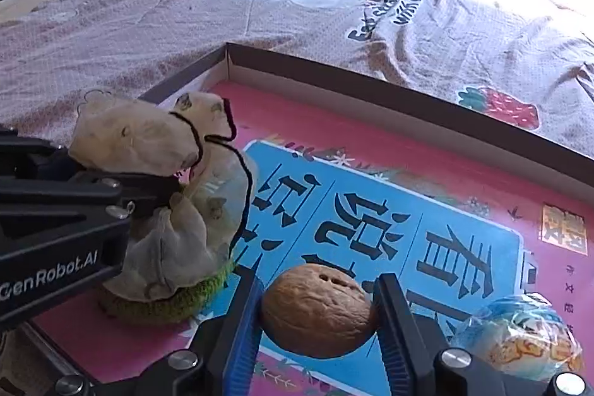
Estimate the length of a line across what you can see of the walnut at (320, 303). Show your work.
Actual span ~ 2.7 cm
Endpoints: (309, 357), (329, 266)
Apparent span = sqrt((329 - 309)**2 + (357 - 266)**2) = 93 px
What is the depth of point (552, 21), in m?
0.45
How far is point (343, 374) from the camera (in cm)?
13.5
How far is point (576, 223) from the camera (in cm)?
19.7
